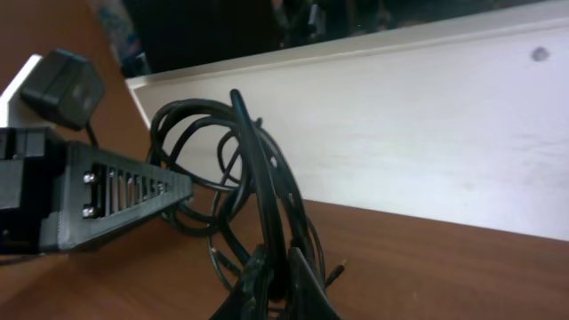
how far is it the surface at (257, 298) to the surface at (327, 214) 0.682 m
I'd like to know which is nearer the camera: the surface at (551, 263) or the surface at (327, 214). the surface at (551, 263)
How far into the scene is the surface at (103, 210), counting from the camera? 0.179 m
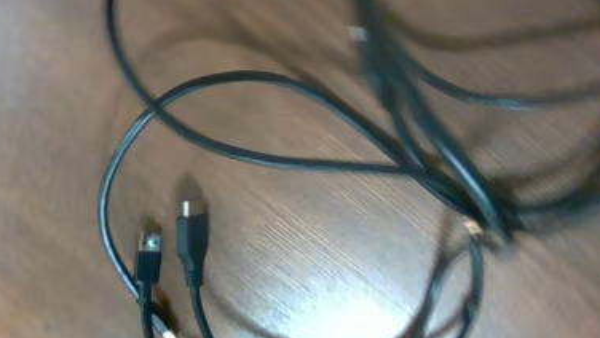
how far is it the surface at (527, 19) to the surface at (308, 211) 0.152 m
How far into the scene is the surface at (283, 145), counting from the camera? 0.295 m
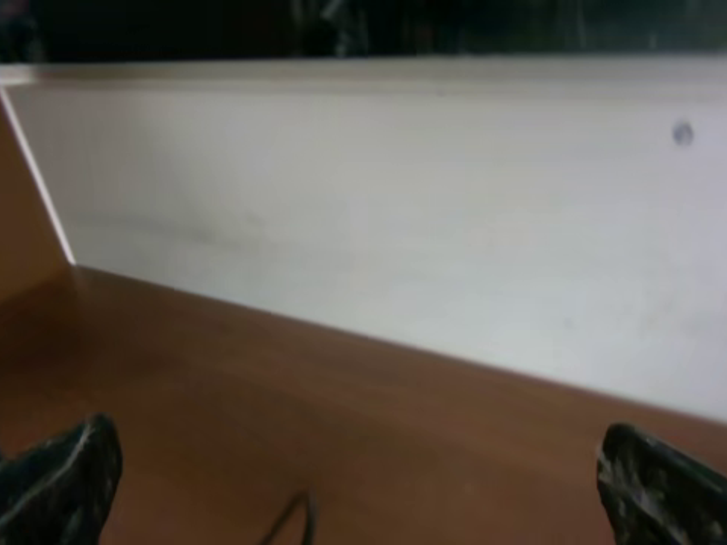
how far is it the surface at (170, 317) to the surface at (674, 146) 0.767 m
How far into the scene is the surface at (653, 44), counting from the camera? 0.490 m
